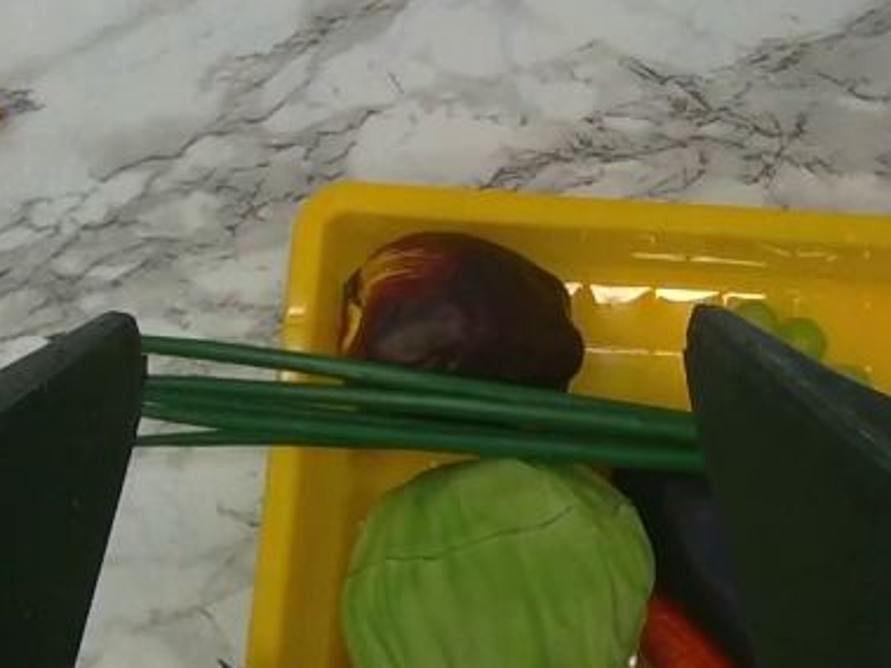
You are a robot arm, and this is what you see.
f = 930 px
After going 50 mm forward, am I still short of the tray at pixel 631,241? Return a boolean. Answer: true
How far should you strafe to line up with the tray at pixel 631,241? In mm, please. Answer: right by 71 mm
